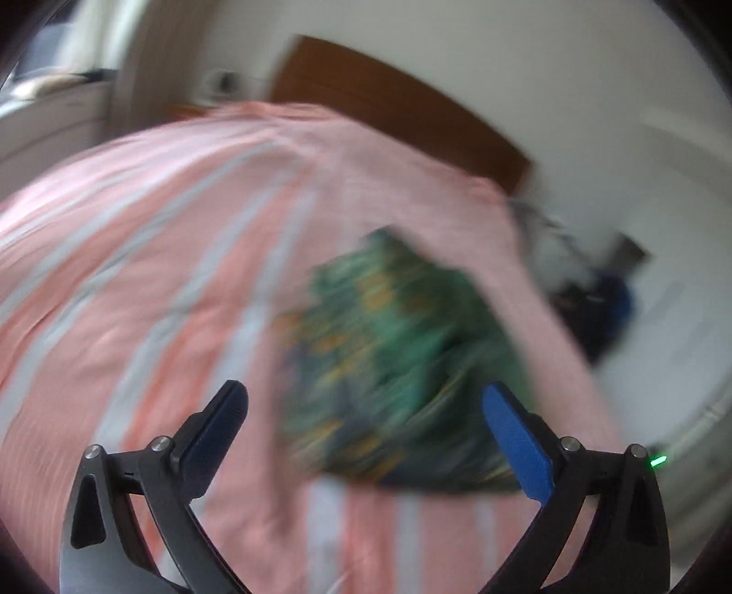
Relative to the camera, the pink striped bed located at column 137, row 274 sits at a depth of 0.228 m.
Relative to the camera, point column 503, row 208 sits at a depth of 1.653 m.
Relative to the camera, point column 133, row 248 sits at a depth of 0.245 m.
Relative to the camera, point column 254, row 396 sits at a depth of 0.221 m.
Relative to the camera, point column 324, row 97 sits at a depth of 1.395 m.
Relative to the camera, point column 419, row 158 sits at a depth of 1.432 m.
